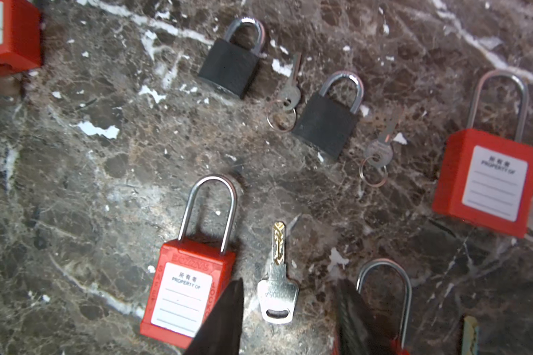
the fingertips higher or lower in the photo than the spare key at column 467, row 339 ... higher
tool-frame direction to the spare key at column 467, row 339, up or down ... down
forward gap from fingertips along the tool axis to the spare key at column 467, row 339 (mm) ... 16
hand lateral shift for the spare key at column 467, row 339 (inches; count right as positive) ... 4.0
